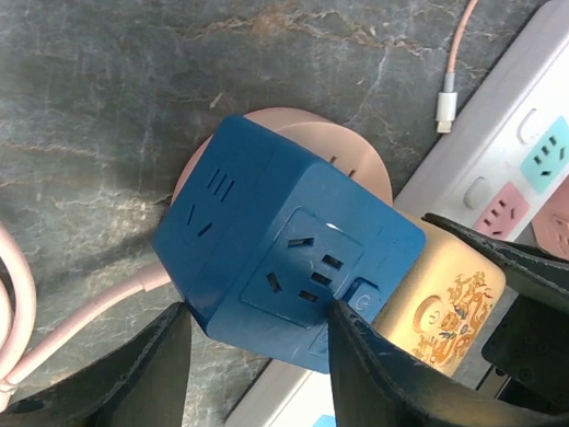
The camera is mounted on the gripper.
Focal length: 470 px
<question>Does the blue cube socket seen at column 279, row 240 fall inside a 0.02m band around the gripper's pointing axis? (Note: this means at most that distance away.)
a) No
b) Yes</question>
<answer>a)</answer>
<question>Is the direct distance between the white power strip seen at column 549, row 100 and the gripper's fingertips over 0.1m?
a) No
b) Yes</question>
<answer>b)</answer>
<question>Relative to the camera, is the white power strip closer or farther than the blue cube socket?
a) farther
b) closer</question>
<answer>a)</answer>
